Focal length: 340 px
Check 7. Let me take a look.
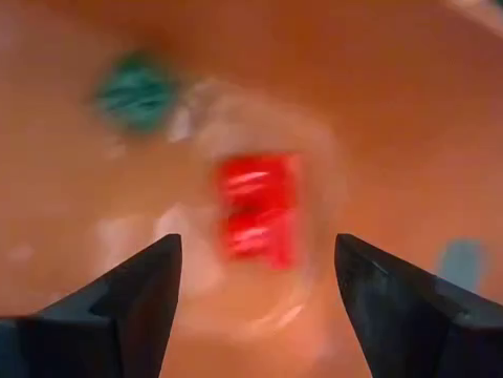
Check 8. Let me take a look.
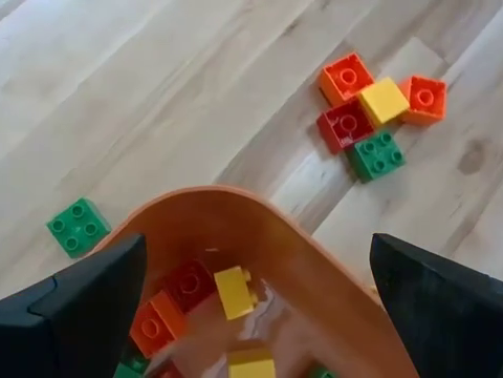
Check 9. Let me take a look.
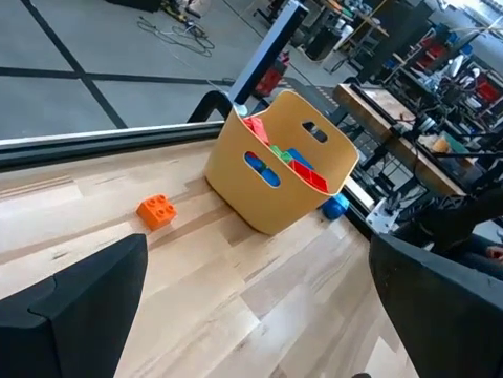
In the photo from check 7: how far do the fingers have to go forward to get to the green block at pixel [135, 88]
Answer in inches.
I'd say 3.7 inches.

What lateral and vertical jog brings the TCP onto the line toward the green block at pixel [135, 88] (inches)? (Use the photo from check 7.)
2.4 inches left and 1.8 inches up, roughly.

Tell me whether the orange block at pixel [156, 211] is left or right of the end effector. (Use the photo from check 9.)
I'm going with left.

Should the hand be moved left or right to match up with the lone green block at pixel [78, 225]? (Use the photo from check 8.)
Left, judging by the image.

